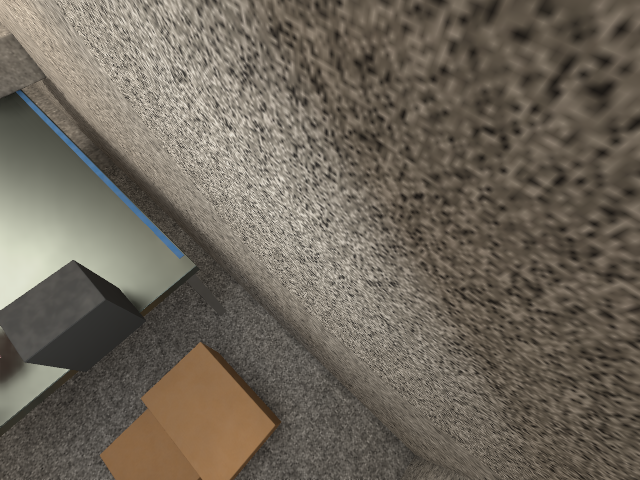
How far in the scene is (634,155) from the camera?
180 mm

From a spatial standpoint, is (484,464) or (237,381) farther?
(237,381)

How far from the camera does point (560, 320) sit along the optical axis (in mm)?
306

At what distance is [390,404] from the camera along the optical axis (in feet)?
4.005

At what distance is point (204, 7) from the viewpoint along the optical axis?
366mm

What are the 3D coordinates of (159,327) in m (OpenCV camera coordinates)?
(-1.011, 0.551, 1.973)

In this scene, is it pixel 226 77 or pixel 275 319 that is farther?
pixel 275 319

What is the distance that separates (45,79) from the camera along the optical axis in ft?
6.540

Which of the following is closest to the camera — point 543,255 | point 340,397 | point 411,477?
point 543,255

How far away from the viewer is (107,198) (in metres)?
1.475

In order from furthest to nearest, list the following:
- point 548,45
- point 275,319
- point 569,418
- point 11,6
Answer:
point 275,319, point 11,6, point 569,418, point 548,45

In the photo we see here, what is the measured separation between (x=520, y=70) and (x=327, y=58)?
0.165m

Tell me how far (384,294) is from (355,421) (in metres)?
1.524

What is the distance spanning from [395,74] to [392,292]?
36.0cm

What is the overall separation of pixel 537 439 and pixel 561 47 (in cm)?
60.2

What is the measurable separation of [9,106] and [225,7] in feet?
7.207

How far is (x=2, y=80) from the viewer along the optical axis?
67.65 inches

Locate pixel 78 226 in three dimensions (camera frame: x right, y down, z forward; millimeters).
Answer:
(-1079, -60, 1400)

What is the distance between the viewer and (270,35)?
0.321 m

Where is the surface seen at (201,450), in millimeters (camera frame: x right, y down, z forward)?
(-523, 928, 1381)

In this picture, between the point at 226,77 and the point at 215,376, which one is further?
the point at 215,376

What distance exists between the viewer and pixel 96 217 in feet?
4.674

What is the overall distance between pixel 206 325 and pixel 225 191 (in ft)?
4.660
